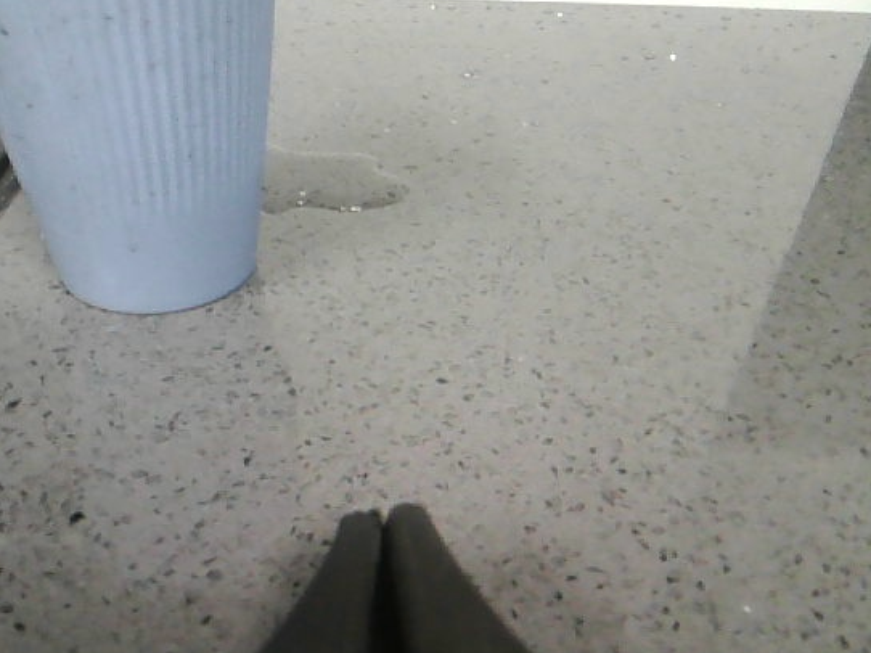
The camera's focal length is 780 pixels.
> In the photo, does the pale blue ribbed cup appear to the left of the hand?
Yes.
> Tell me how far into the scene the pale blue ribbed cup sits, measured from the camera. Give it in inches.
Roughly 6.6 inches.
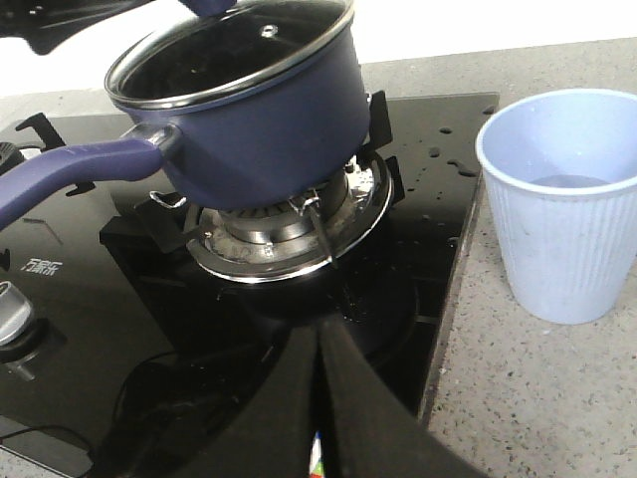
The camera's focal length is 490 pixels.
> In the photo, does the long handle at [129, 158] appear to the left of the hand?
Yes.
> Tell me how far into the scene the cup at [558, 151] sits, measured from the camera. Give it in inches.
Roughly 10.4 inches.
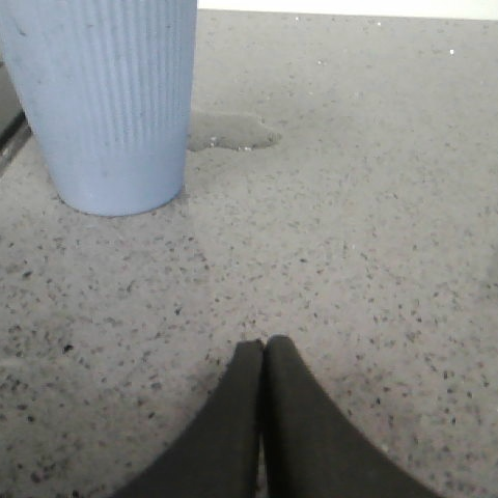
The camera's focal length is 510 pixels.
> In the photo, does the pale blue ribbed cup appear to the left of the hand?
Yes.
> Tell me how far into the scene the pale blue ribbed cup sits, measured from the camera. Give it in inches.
Roughly 6.6 inches.
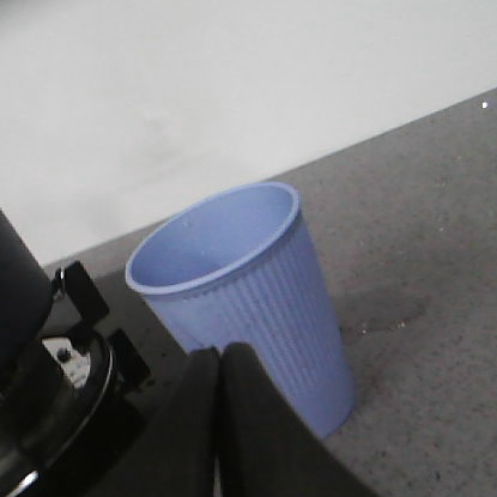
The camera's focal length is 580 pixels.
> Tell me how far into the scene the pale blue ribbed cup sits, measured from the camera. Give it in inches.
Roughly 8.4 inches.
